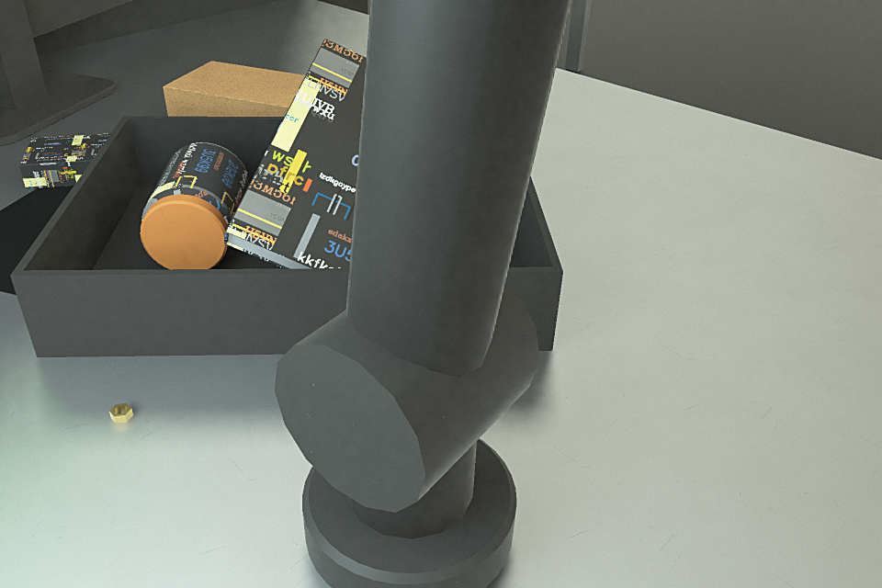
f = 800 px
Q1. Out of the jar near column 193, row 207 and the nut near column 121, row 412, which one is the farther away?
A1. jar

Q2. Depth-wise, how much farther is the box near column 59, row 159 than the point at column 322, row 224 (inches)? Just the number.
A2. 7.2

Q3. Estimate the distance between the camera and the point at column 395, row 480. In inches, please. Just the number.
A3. 15.0

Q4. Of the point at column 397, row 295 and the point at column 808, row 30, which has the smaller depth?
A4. point at column 397, row 295

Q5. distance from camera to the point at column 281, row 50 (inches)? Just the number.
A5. 49.1

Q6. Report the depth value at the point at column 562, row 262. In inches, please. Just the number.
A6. 29.6

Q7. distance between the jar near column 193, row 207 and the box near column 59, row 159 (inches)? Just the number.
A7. 10.6

